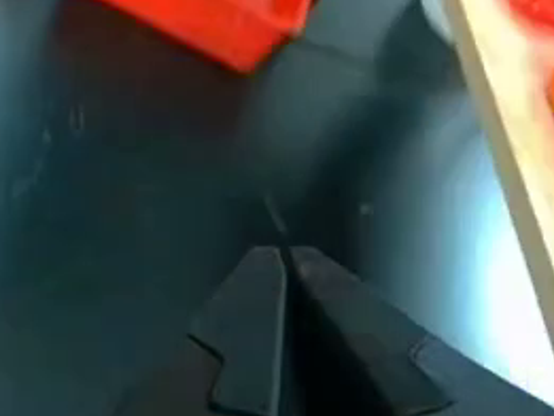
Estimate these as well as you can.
From where this photo was taken, how far away is the spot at pixel column 510, row 198 in millimetres? Digits only.
265
From where this photo was taken, how far away is the spot at pixel column 548, row 194 in millimetres? Digits only.
259
From where this photo was taken, how far away is the spot at pixel column 383, row 96 in millimetres? Digits only.
491
From where this photo was taken, how far away is the spot at pixel column 463, row 22 in millimetres? Digits only.
308
